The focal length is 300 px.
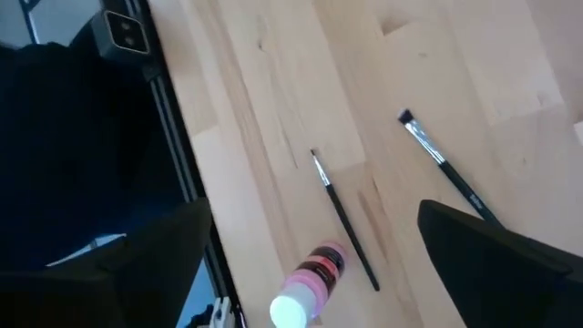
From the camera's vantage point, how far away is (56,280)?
0.050 meters

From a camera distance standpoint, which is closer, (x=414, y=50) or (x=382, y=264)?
(x=414, y=50)

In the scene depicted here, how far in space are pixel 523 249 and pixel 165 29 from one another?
38.8 centimetres

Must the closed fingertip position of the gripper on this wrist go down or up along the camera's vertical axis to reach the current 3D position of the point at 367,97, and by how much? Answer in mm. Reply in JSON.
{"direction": "up", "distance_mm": 74}

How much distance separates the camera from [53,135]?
50.1 cm

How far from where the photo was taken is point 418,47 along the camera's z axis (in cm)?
23.8

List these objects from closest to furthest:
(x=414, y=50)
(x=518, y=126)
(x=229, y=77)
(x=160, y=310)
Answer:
(x=160, y=310)
(x=518, y=126)
(x=414, y=50)
(x=229, y=77)

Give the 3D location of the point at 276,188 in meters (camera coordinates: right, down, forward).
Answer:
(-0.014, 0.027, 0.303)

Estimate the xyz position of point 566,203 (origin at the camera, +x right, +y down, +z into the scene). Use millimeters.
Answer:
(195, 30, 208)

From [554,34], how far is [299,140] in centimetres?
20.5

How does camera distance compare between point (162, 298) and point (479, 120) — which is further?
point (479, 120)

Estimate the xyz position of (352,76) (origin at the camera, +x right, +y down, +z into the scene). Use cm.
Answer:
(5.5, -7.5, 26.2)

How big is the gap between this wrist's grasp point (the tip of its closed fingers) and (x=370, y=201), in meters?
0.168

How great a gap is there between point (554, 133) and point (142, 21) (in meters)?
0.416

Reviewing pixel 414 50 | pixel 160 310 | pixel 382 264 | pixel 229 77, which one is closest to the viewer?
pixel 160 310

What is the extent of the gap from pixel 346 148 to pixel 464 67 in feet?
0.364

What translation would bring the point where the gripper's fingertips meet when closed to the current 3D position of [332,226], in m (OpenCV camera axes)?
(0.030, 0.043, 0.172)

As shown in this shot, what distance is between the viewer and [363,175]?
0.869 feet

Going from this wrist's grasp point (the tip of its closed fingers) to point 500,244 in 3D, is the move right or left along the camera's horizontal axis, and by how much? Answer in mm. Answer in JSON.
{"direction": "right", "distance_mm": 41}

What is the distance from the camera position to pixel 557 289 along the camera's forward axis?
0.190 feet

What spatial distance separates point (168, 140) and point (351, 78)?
224 mm

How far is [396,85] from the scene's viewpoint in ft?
0.811

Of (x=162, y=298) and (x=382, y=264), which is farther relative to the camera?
(x=382, y=264)

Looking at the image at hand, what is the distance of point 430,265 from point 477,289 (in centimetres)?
19.1

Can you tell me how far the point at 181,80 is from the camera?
34.4 centimetres

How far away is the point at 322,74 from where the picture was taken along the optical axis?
0.273m

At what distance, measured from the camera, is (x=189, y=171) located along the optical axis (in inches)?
13.63
